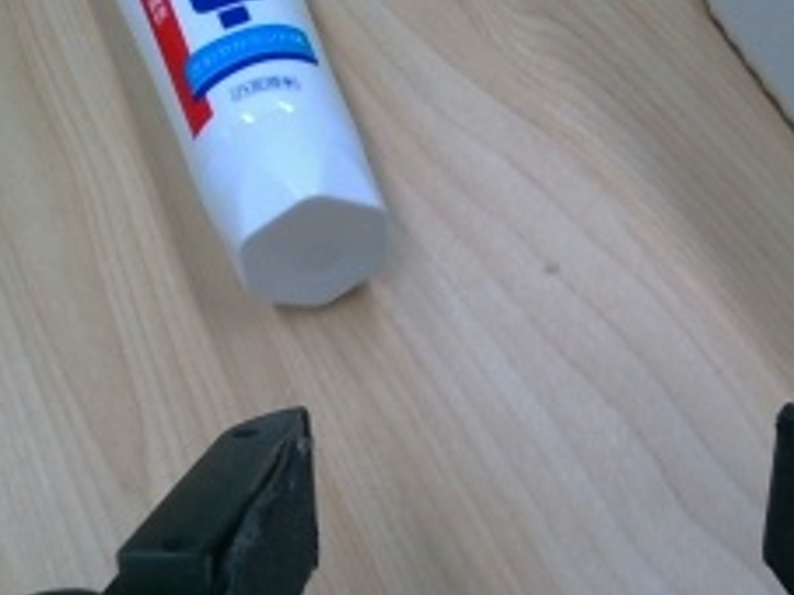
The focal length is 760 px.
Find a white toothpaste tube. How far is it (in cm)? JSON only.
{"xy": [225, 33], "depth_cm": 17.6}
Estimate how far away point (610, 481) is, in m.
0.177
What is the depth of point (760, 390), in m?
0.190
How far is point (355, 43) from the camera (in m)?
0.226
